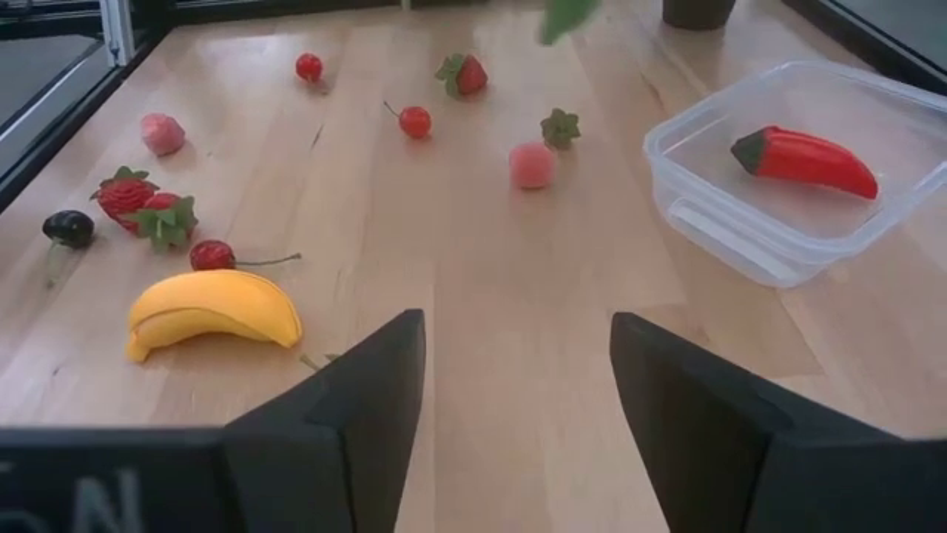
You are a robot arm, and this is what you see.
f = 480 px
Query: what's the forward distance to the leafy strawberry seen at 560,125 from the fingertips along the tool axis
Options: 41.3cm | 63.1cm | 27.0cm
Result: 27.0cm
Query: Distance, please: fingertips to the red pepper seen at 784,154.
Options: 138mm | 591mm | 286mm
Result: 286mm
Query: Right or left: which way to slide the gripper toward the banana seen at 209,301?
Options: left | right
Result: left
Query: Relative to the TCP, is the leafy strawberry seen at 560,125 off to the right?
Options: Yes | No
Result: Yes
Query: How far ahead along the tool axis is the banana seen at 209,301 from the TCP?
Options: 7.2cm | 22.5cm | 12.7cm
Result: 12.7cm
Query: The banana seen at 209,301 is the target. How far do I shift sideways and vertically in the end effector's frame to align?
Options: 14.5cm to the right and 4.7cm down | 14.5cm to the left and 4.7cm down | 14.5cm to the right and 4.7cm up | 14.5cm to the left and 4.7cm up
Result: 14.5cm to the left and 4.7cm down
